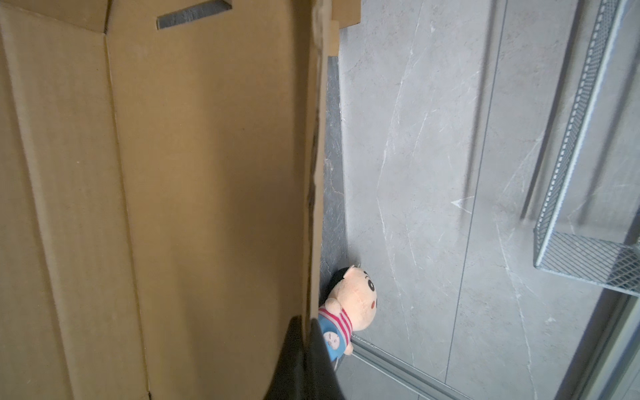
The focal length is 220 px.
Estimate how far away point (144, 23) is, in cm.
13.2
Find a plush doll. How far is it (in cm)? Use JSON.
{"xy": [347, 311], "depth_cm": 40.1}
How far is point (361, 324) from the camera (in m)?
0.409
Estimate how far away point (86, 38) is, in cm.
14.5
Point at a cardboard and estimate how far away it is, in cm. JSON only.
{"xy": [178, 117], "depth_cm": 13.0}
